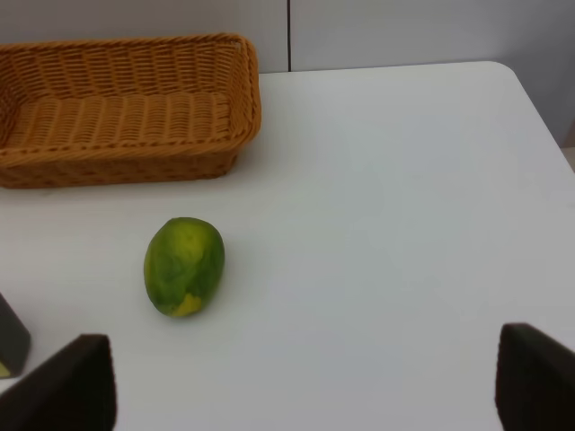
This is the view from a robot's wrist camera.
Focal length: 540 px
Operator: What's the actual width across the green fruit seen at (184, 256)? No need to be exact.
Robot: I'd estimate 6 centimeters.
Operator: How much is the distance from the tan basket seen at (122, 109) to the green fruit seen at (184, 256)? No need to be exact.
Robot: I get 28 centimeters.
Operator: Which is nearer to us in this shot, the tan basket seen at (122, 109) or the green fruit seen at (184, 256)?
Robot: It looks like the green fruit is nearer.
